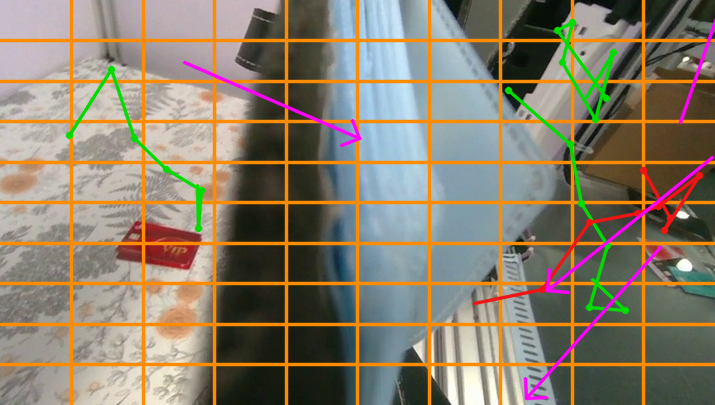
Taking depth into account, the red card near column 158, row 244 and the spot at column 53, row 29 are 51.4 cm apart.
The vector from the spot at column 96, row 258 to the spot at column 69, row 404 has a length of 16.7 cm.
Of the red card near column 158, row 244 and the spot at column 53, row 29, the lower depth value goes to the red card near column 158, row 244.
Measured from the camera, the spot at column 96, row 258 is 44.5 cm away.
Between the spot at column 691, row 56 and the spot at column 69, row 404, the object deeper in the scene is the spot at column 691, row 56.
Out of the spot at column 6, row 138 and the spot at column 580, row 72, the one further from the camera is the spot at column 6, row 138.
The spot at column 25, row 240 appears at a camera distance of 43.8 cm.
